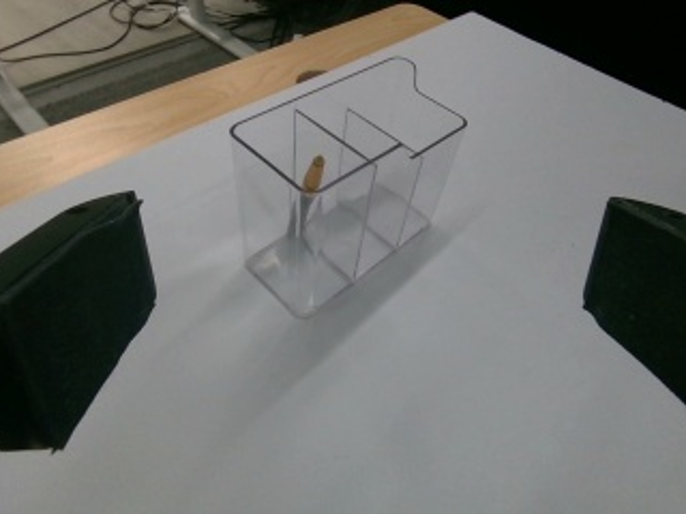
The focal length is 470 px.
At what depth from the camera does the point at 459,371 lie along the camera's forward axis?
10.32 inches

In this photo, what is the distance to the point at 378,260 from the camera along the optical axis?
0.302 meters

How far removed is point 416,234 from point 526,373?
0.117 metres

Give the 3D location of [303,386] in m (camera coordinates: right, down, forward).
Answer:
(-0.021, 0.069, 0.247)

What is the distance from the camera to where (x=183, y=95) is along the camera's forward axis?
0.445 metres

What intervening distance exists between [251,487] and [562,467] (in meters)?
0.154

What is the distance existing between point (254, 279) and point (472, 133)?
0.245m

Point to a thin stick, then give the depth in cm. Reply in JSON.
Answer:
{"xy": [305, 204], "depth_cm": 20.2}

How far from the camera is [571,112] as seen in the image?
0.452 meters

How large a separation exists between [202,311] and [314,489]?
4.60 inches

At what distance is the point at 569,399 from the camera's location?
0.846 feet

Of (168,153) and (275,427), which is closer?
(275,427)

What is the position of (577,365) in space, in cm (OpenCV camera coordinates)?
(13.8, 6.4, 27.3)

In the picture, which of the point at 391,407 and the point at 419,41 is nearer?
the point at 391,407

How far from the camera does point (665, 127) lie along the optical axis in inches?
17.68

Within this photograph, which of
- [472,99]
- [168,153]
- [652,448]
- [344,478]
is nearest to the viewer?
[344,478]

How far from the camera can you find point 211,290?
282 millimetres

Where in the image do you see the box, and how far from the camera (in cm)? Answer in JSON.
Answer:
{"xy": [346, 204], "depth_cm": 22.0}

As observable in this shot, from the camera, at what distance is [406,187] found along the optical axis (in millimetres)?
260
